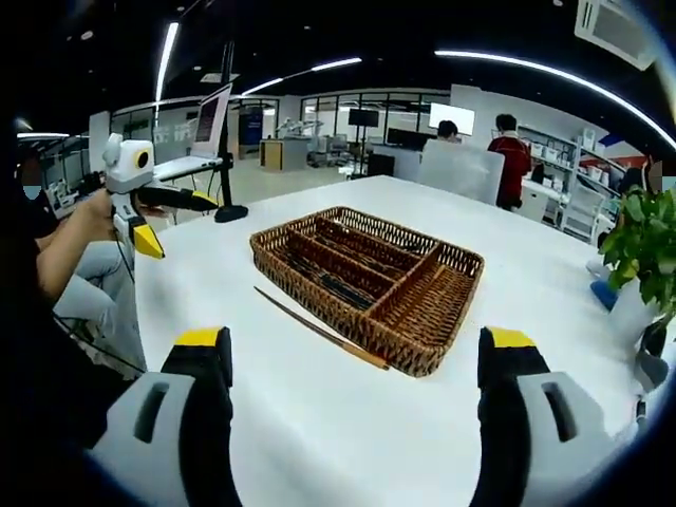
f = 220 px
> how far away is the surface at [523, 114] from the camera in this shot
Give it in m. Roughly is fine.
3.2
> Based on this photo, what's the distance between the surface at [311, 182] and the surface at [175, 292] in m? Roughly is fine.
3.8
> Report the point-to-point distance between the surface at [523, 114] and the surface at [382, 98]. Give it in m. Roughly is fine.
3.6
> The surface at [311, 182] vs the surface at [239, 95]: is the first one nearer the camera? Return a boolean.
True
> The surface at [211, 357] and the surface at [510, 316]: distance in m? Roughly is fine.
0.4
